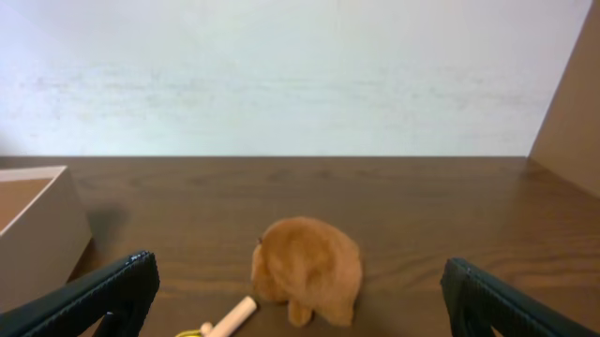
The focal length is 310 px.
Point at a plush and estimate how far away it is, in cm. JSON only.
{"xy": [307, 266], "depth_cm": 26.5}
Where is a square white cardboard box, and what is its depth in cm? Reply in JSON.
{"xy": [44, 227], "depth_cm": 29.2}
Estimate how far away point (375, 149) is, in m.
0.639
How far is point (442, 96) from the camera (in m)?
0.601
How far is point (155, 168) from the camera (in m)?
0.571
